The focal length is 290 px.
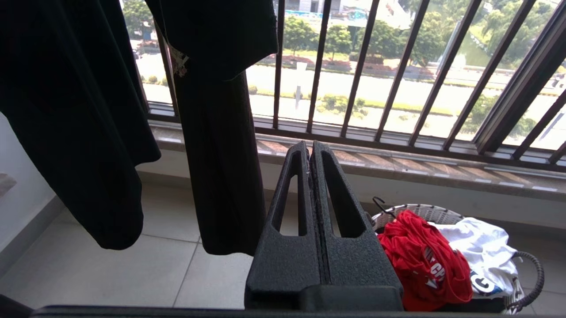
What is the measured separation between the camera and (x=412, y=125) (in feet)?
3.631

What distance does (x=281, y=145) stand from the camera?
1.164 m

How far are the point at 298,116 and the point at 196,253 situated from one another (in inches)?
26.43

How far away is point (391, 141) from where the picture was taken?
3.644 ft

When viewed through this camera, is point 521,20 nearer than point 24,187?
Yes

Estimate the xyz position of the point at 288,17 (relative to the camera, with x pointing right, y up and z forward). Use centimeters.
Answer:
(1.0, 45.4, 90.5)

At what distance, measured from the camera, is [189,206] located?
1.270m

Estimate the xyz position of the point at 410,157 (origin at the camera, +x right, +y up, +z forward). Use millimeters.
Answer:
(482, 15, 1119)

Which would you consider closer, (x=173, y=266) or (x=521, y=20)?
(x=521, y=20)

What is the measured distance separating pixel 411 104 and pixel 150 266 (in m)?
1.134

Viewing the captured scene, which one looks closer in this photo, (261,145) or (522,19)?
(522,19)

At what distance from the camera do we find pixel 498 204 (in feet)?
3.666

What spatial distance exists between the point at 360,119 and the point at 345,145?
11.7 centimetres

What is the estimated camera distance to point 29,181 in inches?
43.01

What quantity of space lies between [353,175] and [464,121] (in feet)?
1.397

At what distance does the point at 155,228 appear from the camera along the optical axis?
3.895 feet

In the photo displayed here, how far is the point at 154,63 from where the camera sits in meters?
1.104

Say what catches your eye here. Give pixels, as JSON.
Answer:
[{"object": "black T-shirt", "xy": [80, 111]}]
